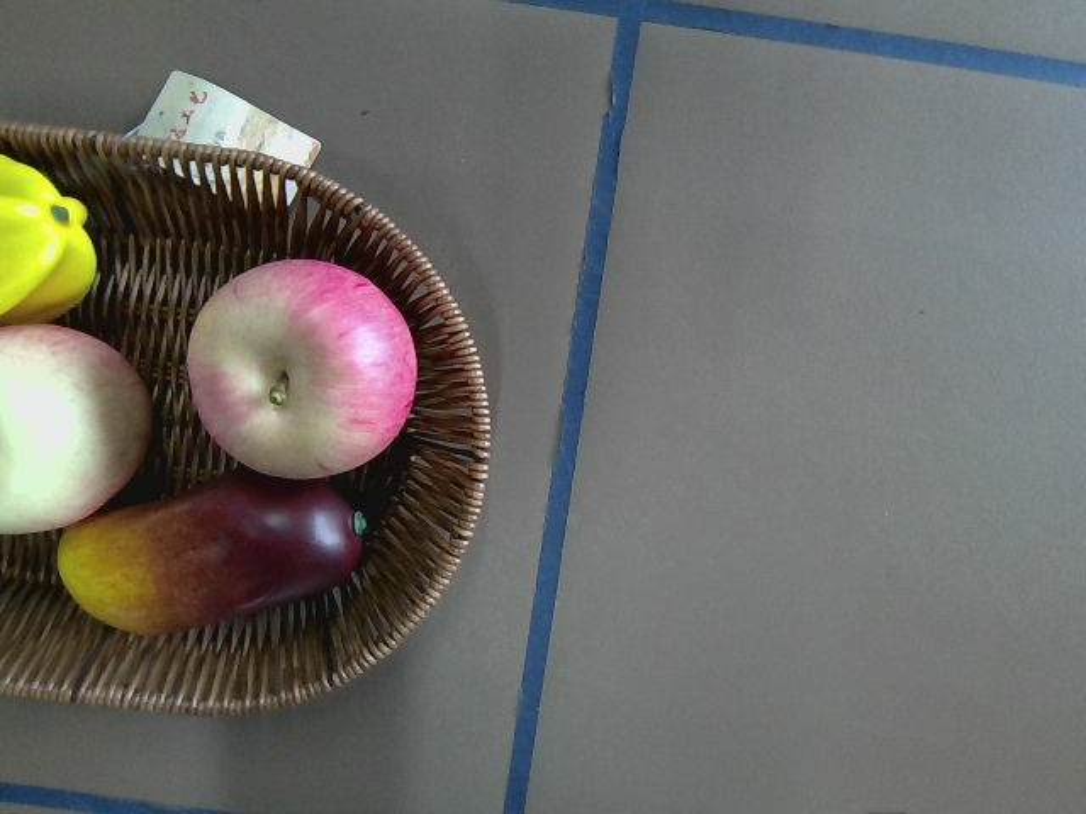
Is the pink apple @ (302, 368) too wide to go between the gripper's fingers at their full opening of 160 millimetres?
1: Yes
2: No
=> 2
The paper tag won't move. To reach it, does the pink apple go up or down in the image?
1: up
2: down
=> 1
